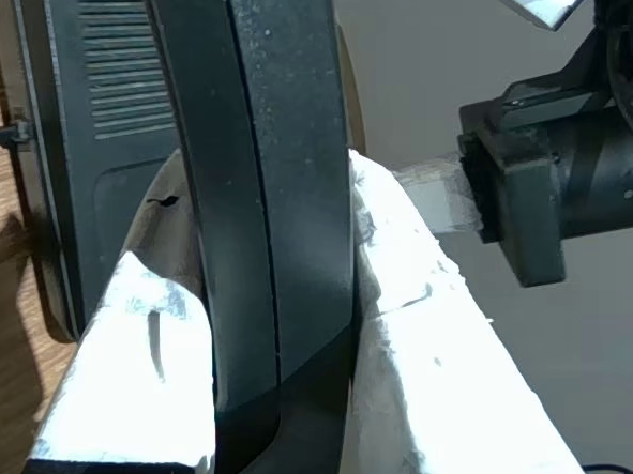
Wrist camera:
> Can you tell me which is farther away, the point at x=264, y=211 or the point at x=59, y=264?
the point at x=59, y=264
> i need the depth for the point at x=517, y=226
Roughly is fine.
28 centimeters
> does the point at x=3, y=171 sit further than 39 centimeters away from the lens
no
